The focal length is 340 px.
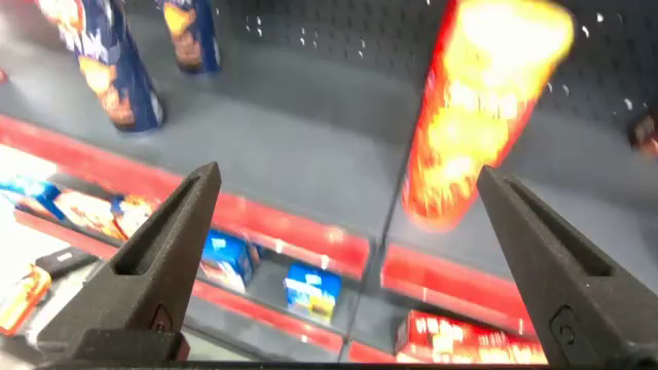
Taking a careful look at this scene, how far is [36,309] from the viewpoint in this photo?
1.094 m

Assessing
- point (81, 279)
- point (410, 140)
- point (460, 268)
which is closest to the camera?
point (460, 268)

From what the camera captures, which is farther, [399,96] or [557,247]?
[399,96]

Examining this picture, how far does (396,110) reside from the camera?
18.78 inches

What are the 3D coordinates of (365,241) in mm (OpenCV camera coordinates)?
(41, 60, 363)

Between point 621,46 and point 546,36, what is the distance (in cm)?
31.1

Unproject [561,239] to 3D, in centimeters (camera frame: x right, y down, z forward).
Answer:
(6.2, 1.5, 8.9)

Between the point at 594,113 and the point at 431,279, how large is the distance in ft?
1.236

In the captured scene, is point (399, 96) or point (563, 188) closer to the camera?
point (563, 188)

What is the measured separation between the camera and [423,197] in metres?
0.341

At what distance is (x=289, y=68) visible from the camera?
526 millimetres

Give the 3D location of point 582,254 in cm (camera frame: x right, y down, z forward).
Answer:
(6.3, 1.7, 8.3)

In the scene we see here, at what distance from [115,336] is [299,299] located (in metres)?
0.610

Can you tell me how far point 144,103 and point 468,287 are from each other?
0.417 metres

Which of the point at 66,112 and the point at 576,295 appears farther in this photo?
the point at 66,112

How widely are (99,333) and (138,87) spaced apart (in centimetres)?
38.9

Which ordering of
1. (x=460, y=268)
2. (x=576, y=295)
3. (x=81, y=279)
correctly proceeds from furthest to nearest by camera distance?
1. (x=81, y=279)
2. (x=460, y=268)
3. (x=576, y=295)

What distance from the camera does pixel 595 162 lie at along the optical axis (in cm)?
42.3

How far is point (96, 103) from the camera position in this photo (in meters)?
0.459

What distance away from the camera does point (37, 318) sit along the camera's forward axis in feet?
3.537

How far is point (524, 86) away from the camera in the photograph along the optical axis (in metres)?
0.236

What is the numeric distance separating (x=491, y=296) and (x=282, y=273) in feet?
1.532

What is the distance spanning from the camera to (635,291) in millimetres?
73
